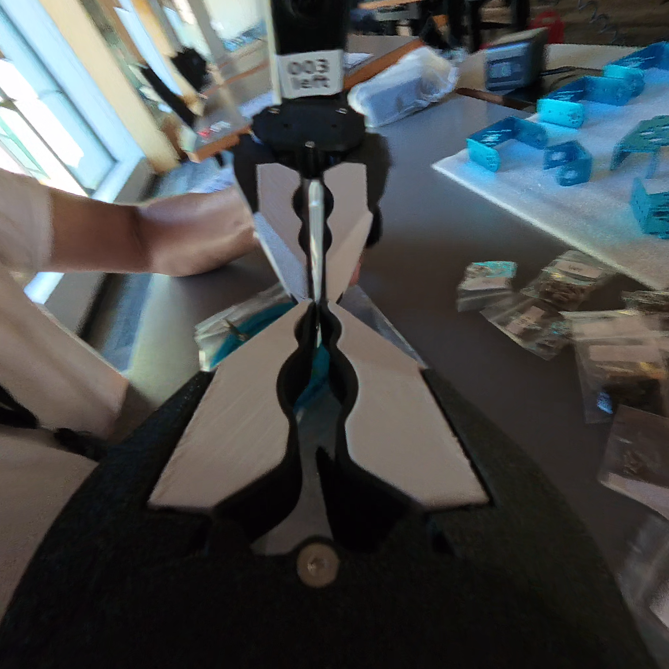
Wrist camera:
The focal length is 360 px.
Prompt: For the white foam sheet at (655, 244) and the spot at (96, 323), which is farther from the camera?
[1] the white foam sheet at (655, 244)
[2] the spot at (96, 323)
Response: [2]

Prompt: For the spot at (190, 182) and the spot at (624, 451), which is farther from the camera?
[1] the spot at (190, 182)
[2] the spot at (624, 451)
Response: [1]

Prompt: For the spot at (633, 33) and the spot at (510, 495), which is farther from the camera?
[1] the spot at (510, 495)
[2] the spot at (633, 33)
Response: [2]

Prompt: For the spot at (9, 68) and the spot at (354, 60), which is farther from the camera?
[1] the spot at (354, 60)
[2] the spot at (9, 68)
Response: [2]

